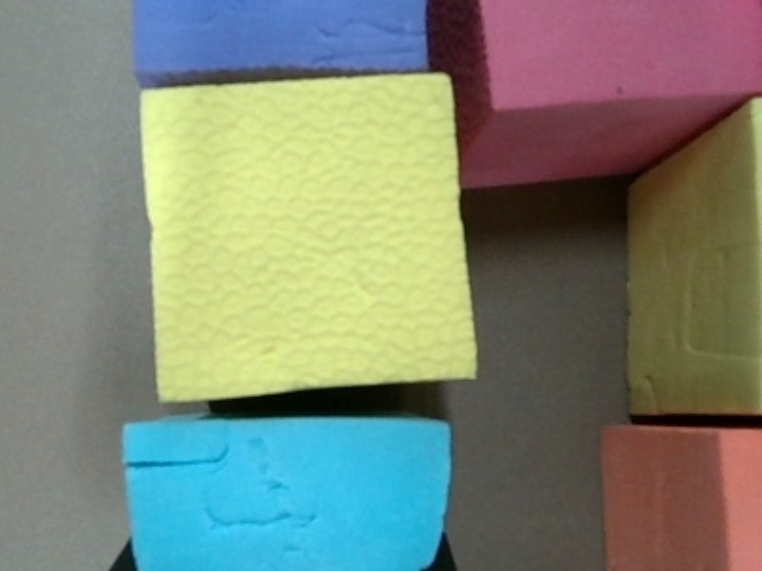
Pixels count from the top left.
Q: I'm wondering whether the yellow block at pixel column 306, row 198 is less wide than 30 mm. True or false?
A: False
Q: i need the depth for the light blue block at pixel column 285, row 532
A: 133 mm
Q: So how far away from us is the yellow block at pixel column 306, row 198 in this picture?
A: 138 mm
